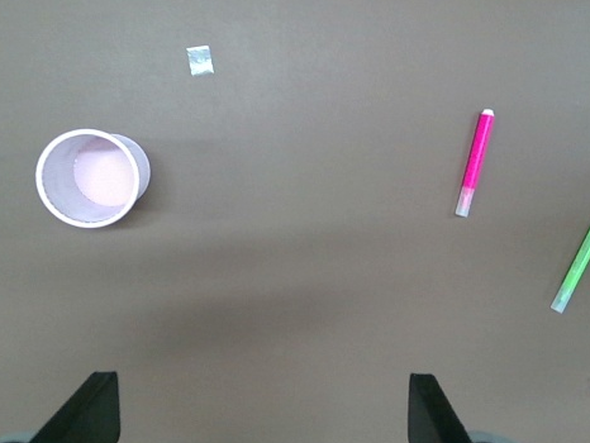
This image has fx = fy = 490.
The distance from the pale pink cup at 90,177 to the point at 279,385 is 33 centimeters.
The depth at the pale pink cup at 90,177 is 52 centimeters.
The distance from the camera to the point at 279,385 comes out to 61 centimeters.
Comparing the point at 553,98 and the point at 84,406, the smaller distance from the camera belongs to the point at 84,406.
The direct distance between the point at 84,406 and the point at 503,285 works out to 59 centimeters.
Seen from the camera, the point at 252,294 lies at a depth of 58 centimeters.
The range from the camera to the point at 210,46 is 51 centimeters.
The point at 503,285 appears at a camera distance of 62 centimeters.
